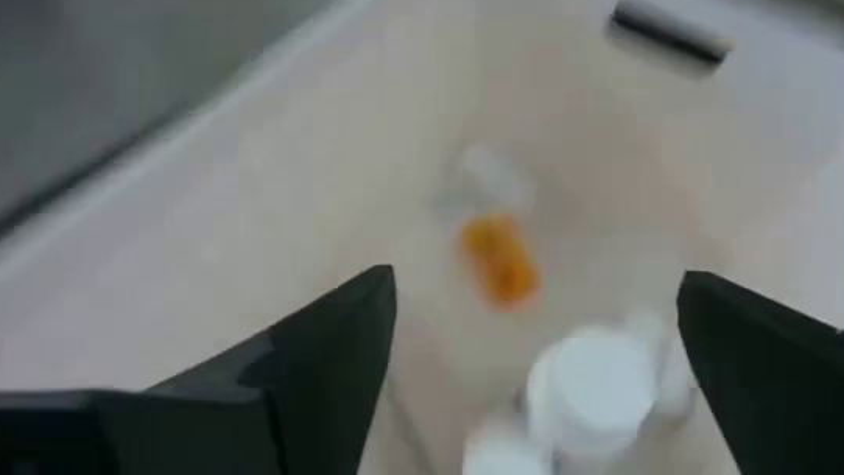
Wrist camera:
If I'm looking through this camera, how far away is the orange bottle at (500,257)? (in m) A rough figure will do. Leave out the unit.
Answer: 0.40
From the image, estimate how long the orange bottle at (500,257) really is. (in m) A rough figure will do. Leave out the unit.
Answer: 0.08
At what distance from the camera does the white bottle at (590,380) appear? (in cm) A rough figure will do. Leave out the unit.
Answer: 24
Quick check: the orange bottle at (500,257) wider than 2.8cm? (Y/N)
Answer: Y
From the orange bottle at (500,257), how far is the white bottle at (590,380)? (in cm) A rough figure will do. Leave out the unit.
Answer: 17
